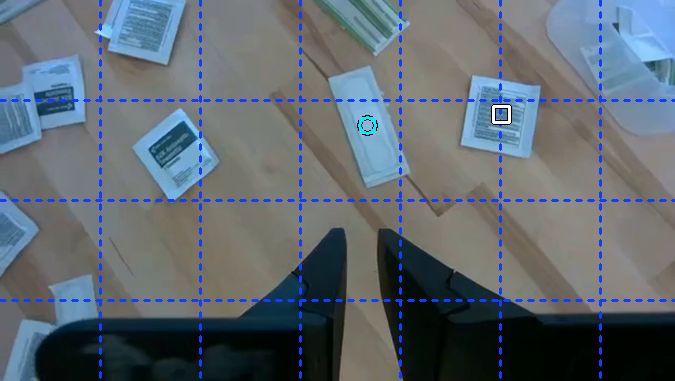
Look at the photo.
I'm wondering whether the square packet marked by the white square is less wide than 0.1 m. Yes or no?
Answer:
yes
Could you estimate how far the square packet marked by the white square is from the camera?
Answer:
roughly 0.257 m
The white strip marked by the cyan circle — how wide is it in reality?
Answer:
roughly 0.036 m
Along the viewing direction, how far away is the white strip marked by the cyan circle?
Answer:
roughly 0.262 m
